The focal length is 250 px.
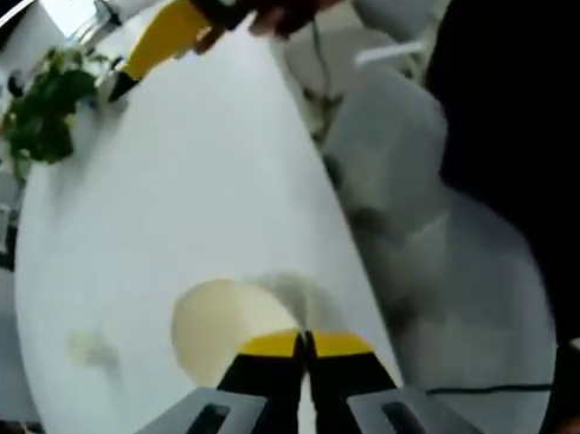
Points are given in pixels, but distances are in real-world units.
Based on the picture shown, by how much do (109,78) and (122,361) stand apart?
0.659 meters

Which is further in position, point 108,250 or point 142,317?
point 108,250

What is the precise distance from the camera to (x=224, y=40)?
0.533m

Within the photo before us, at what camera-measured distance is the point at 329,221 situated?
0.319m

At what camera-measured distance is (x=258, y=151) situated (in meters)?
0.378

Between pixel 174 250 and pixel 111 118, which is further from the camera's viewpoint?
pixel 111 118

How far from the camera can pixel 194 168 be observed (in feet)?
1.302

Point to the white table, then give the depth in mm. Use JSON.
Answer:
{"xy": [189, 180], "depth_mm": 391}

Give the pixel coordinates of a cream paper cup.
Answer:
(219, 328)

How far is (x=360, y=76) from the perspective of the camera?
234mm

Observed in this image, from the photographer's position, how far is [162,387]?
0.288 meters

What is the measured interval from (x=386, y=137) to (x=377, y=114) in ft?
0.090

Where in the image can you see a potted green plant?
(42, 115)

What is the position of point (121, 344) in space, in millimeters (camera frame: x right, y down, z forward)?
(-297, 220, 324)

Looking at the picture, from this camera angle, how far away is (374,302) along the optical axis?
277 mm

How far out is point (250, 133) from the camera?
15.53 inches

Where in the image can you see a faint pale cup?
[90,347]

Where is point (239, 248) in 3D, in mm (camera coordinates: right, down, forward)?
(-68, 43, 333)

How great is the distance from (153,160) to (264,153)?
0.772 feet

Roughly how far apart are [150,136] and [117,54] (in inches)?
31.75

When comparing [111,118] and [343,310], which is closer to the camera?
[343,310]
